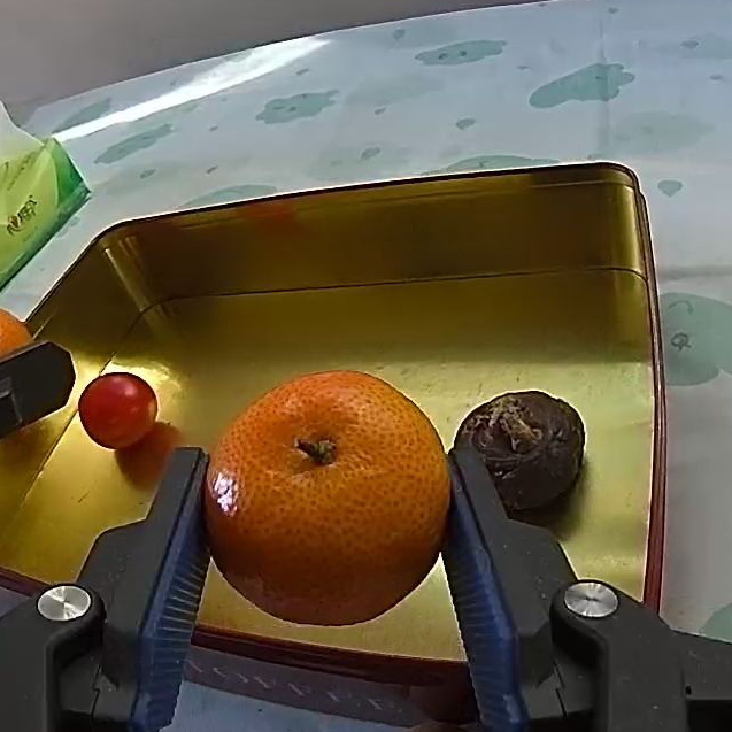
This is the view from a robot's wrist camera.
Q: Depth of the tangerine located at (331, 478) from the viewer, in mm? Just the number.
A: 97
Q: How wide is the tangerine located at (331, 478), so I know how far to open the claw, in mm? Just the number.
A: 36
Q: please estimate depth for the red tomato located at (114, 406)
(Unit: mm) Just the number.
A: 258
